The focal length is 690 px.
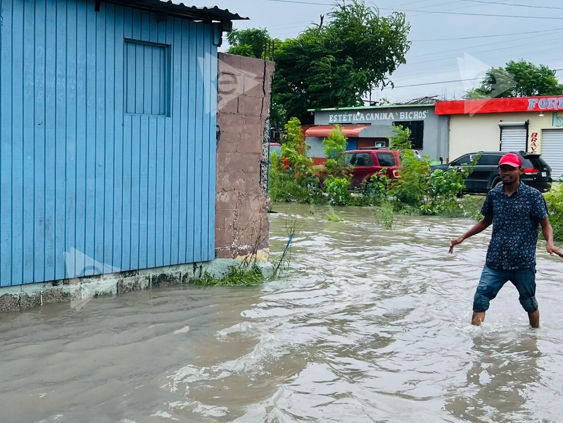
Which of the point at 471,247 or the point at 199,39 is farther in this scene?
the point at 471,247

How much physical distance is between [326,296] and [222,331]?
7.83ft

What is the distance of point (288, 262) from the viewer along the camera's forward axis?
37.9 feet

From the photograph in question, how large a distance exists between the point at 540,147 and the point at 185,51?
24.0 metres

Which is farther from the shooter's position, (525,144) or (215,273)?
(525,144)

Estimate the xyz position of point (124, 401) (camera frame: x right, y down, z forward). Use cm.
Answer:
(-120, 145, 523)

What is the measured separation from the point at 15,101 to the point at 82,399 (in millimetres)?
3536

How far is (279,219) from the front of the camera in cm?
1785

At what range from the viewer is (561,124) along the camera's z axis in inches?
1138

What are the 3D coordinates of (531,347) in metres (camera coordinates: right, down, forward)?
(2.58, 1.40, 7.35)

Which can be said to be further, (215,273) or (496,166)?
(496,166)

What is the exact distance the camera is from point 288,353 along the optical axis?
6.63 metres

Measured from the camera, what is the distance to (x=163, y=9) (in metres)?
8.40

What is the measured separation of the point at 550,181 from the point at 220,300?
658 inches

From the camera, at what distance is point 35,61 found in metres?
7.34

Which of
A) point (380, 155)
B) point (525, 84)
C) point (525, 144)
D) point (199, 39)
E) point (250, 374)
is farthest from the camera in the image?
point (525, 84)

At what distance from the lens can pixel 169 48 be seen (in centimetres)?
870

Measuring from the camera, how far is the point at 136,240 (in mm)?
8528

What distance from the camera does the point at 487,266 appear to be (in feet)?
25.4

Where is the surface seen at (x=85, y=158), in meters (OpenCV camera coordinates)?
(-2.28, -0.61, 7.88)

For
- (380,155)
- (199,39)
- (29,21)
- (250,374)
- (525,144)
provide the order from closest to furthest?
(250,374) < (29,21) < (199,39) < (380,155) < (525,144)

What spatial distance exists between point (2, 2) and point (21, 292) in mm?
3112

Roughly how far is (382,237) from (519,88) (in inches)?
1425
